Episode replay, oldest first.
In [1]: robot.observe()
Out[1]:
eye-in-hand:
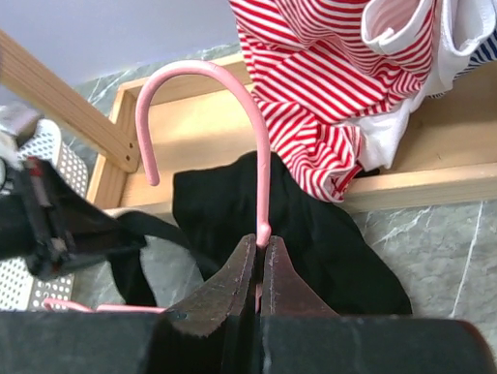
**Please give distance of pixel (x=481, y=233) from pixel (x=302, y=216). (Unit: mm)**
178

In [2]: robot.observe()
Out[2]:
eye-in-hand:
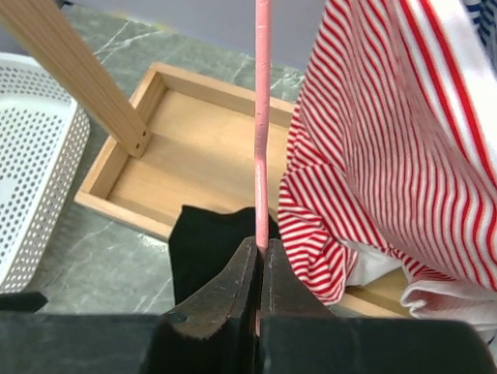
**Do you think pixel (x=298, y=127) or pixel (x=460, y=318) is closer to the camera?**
pixel (x=460, y=318)

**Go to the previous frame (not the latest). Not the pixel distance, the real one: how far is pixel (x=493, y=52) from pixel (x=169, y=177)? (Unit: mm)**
431

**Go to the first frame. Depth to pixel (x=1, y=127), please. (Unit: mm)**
348

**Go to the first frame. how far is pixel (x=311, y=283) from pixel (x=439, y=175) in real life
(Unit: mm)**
160

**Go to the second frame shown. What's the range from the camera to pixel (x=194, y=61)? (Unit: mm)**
642

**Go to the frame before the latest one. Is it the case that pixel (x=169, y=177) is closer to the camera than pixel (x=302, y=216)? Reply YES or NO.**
NO

